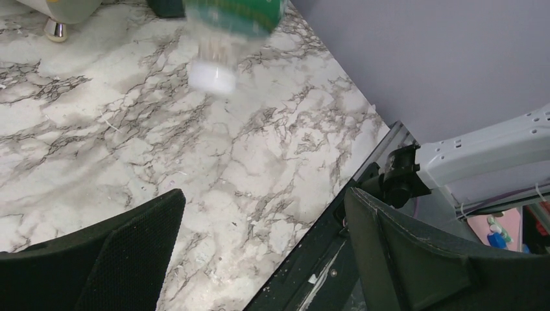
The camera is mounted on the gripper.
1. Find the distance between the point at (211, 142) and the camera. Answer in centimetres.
45 cm
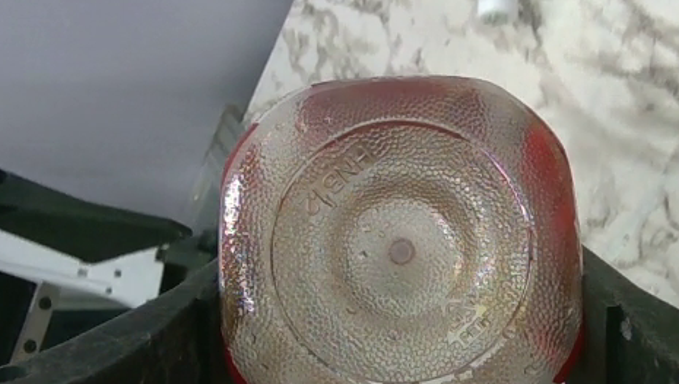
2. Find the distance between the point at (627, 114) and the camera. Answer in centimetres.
40 cm
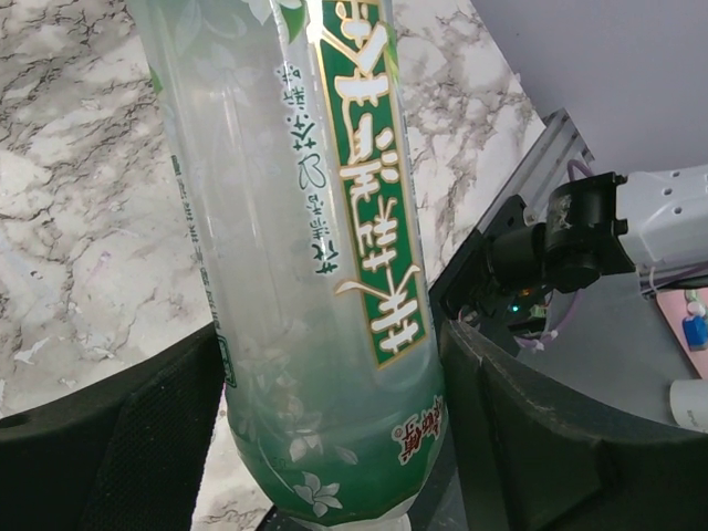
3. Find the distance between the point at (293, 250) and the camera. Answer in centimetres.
11 cm
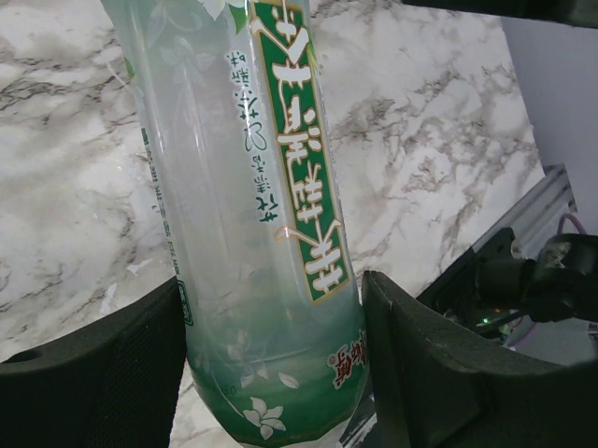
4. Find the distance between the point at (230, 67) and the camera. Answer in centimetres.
10 cm
